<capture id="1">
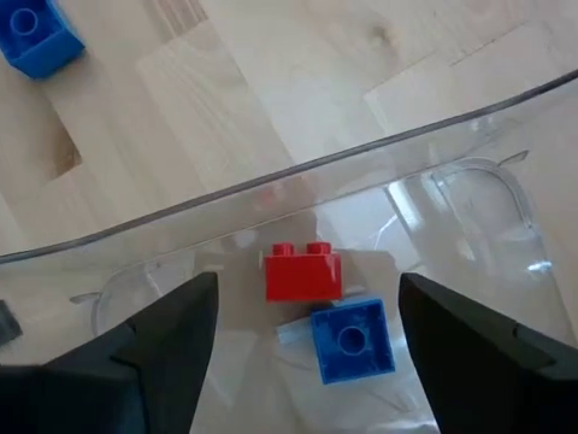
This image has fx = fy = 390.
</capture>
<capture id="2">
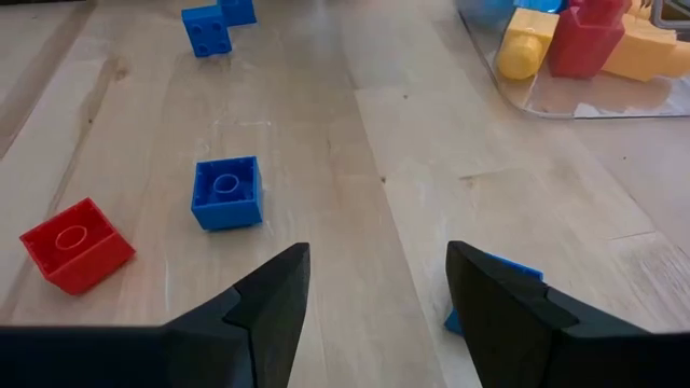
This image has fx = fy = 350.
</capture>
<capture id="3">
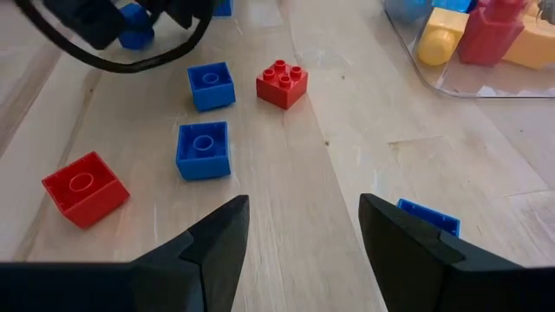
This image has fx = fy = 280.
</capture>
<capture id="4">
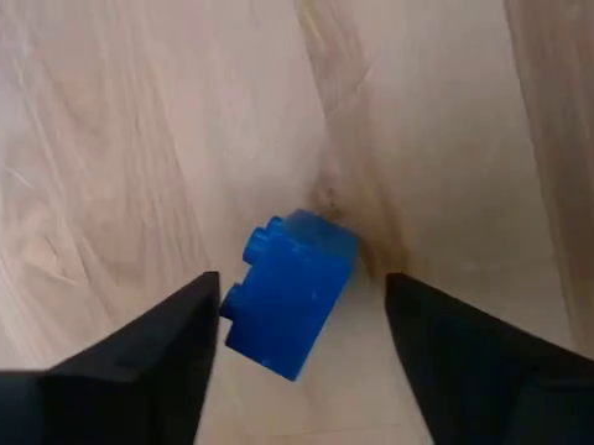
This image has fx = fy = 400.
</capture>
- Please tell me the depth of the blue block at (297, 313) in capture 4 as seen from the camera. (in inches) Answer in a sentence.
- In camera coordinates, the blue block at (297, 313) in capture 4 has a depth of 3.7 in.
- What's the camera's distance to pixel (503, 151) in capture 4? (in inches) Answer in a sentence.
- The z-distance from the camera to pixel (503, 151) in capture 4 is 4.3 in.
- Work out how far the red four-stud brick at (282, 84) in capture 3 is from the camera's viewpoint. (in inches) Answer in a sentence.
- The z-distance from the camera to the red four-stud brick at (282, 84) in capture 3 is 8.8 in.
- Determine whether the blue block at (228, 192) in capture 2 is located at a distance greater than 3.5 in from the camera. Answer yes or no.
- yes
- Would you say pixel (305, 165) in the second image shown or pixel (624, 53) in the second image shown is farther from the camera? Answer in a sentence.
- Of pixel (305, 165) in the second image shown and pixel (624, 53) in the second image shown, the more distant from the viewpoint is pixel (624, 53) in the second image shown.
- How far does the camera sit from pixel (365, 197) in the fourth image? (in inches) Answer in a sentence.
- From where the picture was taken, pixel (365, 197) in the fourth image is about 4.6 in away.
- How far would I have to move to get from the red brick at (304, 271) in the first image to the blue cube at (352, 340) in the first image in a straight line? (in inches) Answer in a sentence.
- The 3D distance between the red brick at (304, 271) in the first image and the blue cube at (352, 340) in the first image comes to 1.5 in.
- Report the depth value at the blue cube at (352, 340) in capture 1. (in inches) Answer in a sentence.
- The camera depth at the blue cube at (352, 340) in capture 1 is 6.9 in.
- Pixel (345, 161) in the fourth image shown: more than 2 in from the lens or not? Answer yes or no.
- yes
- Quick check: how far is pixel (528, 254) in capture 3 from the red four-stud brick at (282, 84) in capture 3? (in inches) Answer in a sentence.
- A string stretched from pixel (528, 254) in capture 3 to the red four-stud brick at (282, 84) in capture 3 would measure 7.5 in.
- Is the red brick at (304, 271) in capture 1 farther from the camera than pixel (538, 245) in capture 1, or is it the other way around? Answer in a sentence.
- Seen from the camera, of the red brick at (304, 271) in capture 1 and pixel (538, 245) in capture 1 the further one is pixel (538, 245) in capture 1.
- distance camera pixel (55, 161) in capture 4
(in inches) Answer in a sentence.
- The camera sees pixel (55, 161) in capture 4 at a depth of 5.1 in.
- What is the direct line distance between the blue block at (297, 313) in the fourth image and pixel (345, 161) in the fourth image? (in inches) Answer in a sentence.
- The blue block at (297, 313) in the fourth image and pixel (345, 161) in the fourth image are 1.8 in apart.
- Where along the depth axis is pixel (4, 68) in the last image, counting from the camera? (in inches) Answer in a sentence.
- Pixel (4, 68) in the last image has a depth from the camera of 5.0 in.
